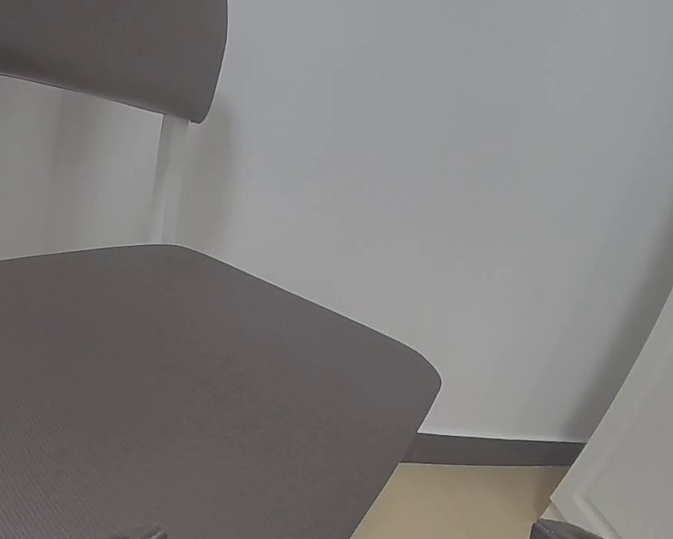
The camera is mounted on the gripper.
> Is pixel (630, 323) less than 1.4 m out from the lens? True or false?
true
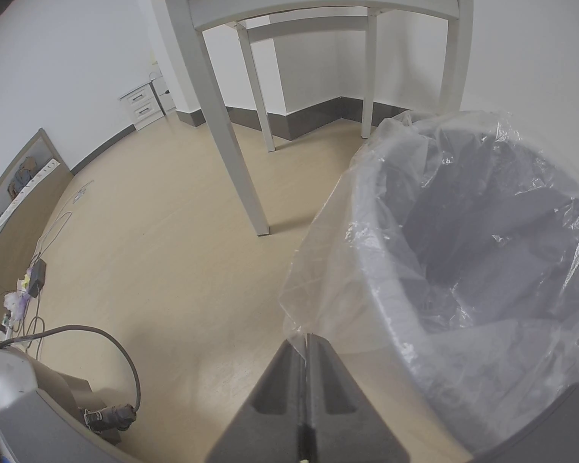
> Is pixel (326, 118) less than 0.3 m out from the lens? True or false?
false
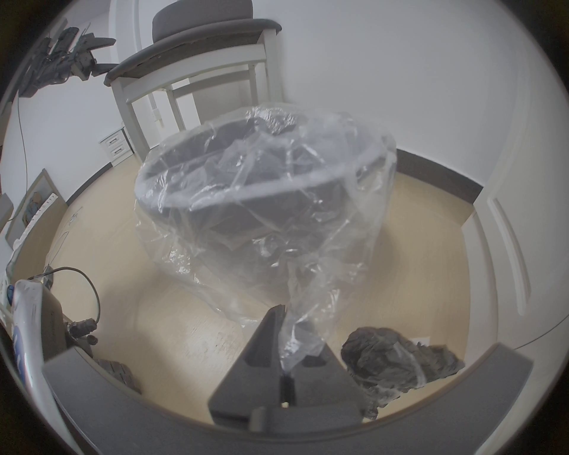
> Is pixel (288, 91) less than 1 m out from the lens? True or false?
true
